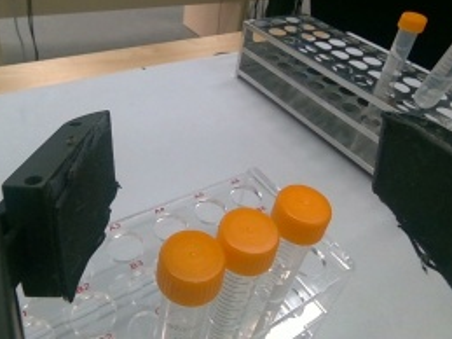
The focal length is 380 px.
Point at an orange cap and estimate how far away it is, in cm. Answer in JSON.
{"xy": [191, 261], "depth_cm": 11.4}
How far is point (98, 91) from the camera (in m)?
0.415
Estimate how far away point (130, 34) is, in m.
2.291
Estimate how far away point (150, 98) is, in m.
0.414
